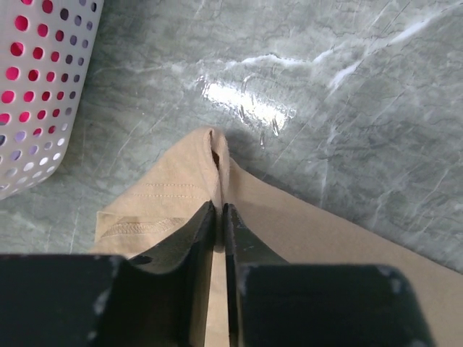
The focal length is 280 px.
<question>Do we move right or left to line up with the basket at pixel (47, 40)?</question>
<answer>Left.</answer>
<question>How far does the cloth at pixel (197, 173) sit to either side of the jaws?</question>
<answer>Left: 0.015 meters.</answer>
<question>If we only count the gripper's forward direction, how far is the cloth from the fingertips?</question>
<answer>0.029 meters.</answer>
